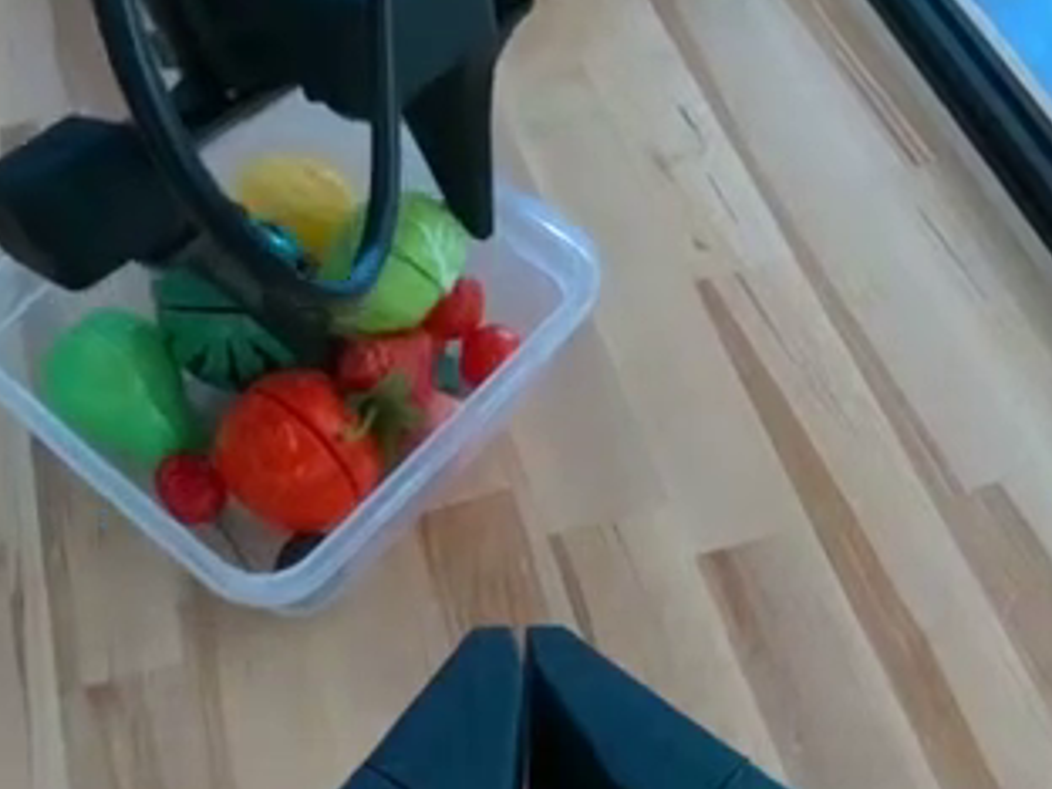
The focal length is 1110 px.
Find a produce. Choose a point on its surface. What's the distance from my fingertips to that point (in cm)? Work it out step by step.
Where the fingertips would meet: at (528, 675), depth ≈ 10.9 cm
Produce: at (109, 375), depth ≈ 37.5 cm
Ahead = object depth - fingertip depth = 37.5 - 10.9 = 26.6 cm
Right of the fingertips ≈ -11.6 cm
Down from the fingertips ≈ -5.6 cm
Total distance = sqrt(ahead^2 + right^2 + down^2) = sqrt(26.6^2 + (-11.6)^2 + (-5.6)^2) = 29.6 cm
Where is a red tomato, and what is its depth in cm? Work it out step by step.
Pixel: (295, 453)
Opposite edges: (245, 391), (344, 515)
Size in the image = sqrt((344 - 245)^2 + (515 - 391)^2) = 159 px
Actual size ≈ 5.1 cm
Depth = focal length * actual size / size in the image = 1110 * 5.1 / 159 = 35.6 cm
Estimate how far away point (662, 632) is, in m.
0.372
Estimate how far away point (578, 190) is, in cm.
46.1
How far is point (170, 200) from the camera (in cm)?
27.4
